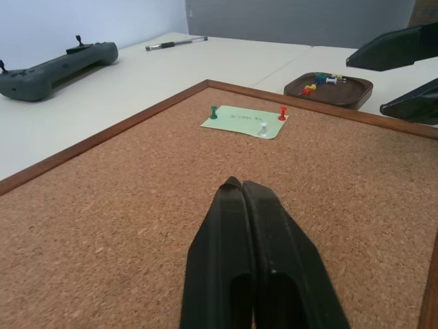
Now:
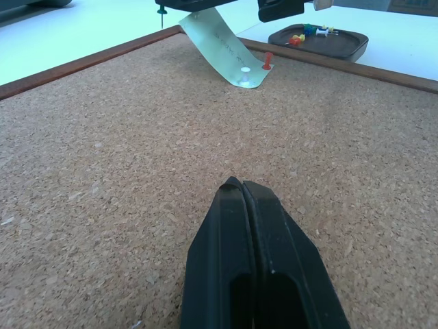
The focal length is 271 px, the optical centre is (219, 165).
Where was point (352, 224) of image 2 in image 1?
[345, 252]
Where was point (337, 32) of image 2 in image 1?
[345, 79]
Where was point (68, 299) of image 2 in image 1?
[146, 303]
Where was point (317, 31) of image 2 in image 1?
[327, 79]
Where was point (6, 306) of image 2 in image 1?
[108, 306]
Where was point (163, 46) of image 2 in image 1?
[196, 101]
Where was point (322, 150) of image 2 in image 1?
[326, 192]
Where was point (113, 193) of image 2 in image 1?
[169, 229]
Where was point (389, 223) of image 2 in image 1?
[374, 251]
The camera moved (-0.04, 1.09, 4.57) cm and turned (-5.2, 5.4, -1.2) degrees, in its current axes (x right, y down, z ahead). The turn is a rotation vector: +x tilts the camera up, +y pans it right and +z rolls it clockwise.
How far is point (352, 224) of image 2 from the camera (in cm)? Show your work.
Match in image 1: (345, 252)
Lens distortion: small
Corrected for the turn = (345, 252) rotated by (5.2, -5.4, 1.2) degrees = (311, 225)
Shift in x = 311 - 352 = -41 px
Pixels from centre = 311 - 219 = 92 px
Depth = (focal length · move right - pixels from centre · move ahead) / shift = (271 · (-0.04) - 92 · 4.57) / (-41) = (-10.84 - 420.44) / (-41) = -431.28 / (-41) = 10.5 cm
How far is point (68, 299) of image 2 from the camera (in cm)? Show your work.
Match in image 1: (146, 303)
Lens distortion: small
Corrected for the turn = (146, 303) rotated by (5.2, -5.4, 1.2) degrees = (119, 275)
Shift in x = 119 - 68 = 51 px
Pixels from centre = 119 - 219 = -100 px
Depth = (focal length · move right - pixels from centre · move ahead) / shift = (271 · (-0.04) - (-100) · 4.57) / 51 = (-10.84 - (-457)) / 51 = 446.16 / 51 = 8.7 cm
